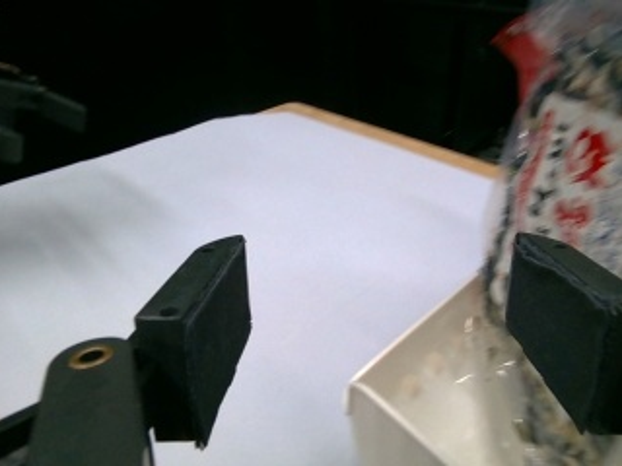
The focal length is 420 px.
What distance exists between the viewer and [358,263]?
38.8 centimetres

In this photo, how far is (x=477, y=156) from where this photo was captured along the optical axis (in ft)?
6.628

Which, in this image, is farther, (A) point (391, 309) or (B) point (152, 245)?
(B) point (152, 245)

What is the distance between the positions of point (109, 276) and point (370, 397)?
29.8 centimetres

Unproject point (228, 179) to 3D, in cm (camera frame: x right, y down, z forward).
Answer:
(-10.2, -6.7, 53.9)

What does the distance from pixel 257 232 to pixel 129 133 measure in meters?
0.850

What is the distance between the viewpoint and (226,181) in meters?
0.533

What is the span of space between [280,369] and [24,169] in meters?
0.959

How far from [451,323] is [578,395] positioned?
218mm

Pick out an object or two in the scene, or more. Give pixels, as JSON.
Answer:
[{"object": "bag", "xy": [601, 164]}]

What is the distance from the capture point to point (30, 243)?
1.469 feet

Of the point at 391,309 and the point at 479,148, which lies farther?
the point at 479,148

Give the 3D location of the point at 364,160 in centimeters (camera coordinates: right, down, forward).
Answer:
(7.2, -9.8, 56.4)

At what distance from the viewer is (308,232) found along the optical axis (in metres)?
0.432

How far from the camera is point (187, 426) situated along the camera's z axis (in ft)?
0.235

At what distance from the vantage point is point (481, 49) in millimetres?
1539

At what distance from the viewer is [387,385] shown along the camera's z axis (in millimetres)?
245

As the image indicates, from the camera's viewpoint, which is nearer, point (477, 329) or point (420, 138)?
point (477, 329)
